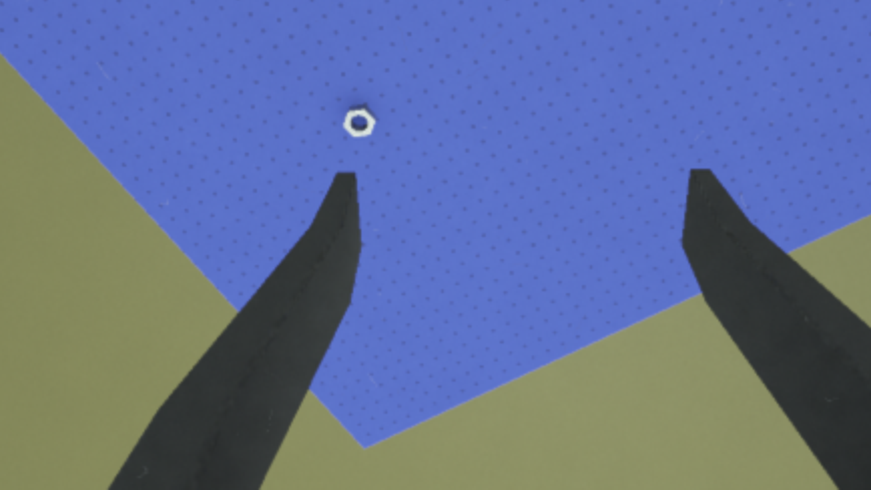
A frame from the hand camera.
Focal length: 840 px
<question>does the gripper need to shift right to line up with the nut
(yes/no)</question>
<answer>No.</answer>
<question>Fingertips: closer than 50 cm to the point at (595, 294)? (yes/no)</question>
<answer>Yes.</answer>
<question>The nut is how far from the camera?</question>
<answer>38.9 cm.</answer>
